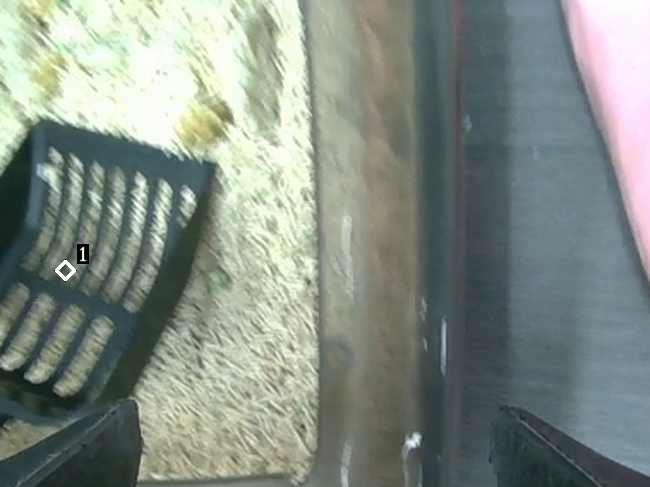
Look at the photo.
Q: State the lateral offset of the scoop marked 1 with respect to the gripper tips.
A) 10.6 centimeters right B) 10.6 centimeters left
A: B) 10.6 centimeters left
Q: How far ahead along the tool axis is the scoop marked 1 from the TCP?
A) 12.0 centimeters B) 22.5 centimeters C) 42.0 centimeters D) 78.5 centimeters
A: A) 12.0 centimeters
